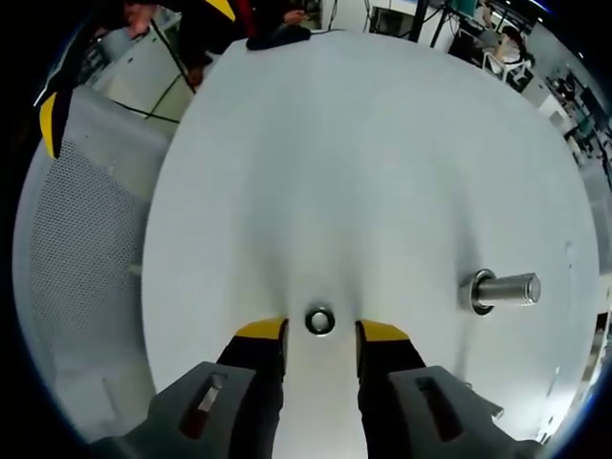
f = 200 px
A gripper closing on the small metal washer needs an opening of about 1.9 cm.
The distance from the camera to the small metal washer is 12.2 cm.
